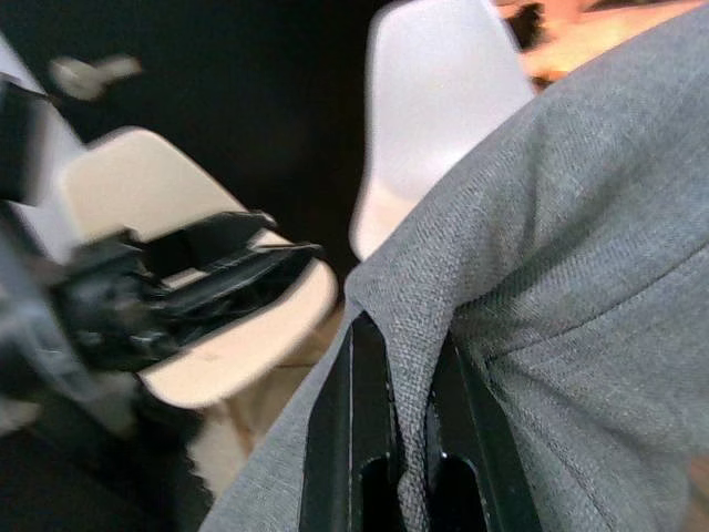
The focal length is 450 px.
[INFO] more distant of the point at <556, 234> / the point at <504, 48>: the point at <504, 48>
[INFO] distance from camera to the point at <613, 190>: 93 mm
[INFO] the point at <554, 264> camera range: 97 mm
[INFO] the point at <656, 362> depth from viewpoint: 99 mm
[INFO] greater camera distance (the point at <680, 319>, the point at <465, 415>): the point at <680, 319>
[INFO] the point at <656, 362> distance from the point at <556, 234>: 38 mm
